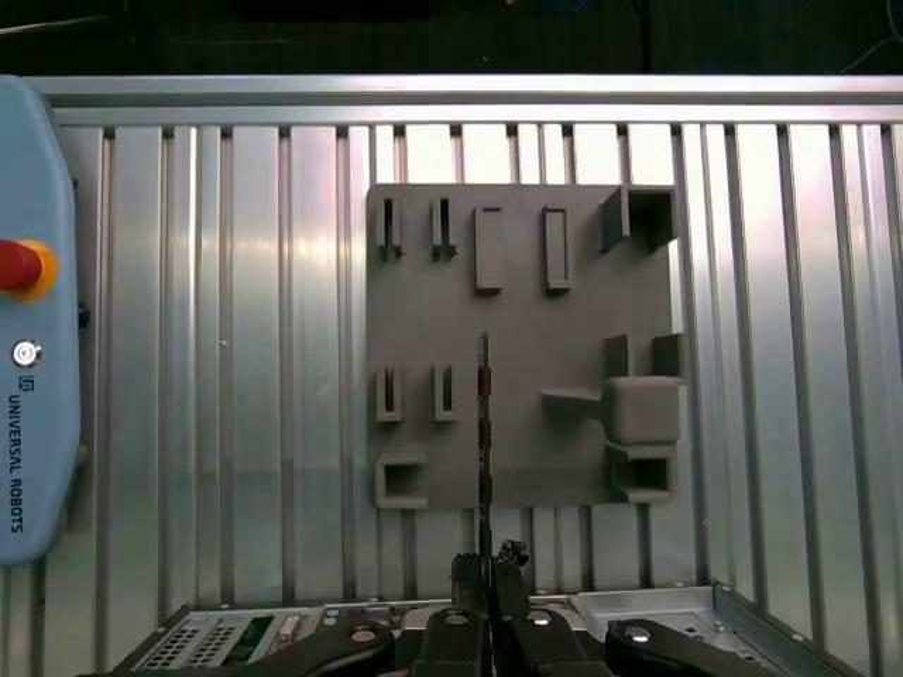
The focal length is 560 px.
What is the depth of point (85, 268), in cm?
36.8
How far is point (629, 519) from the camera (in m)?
0.378
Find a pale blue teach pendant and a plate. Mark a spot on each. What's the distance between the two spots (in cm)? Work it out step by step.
Pale blue teach pendant: pixel (30, 325), depth ≈ 32.6 cm
Plate: pixel (536, 296), depth ≈ 37.8 cm
Gap across the image ≈ 30.7 cm
Depth gap = 37.8 − 32.6 = 5.2 cm
Total distance = √(gap across the image² + depth gap²) = √(30.7² + 5.2²) = 31.1 cm
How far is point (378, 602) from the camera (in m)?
0.357
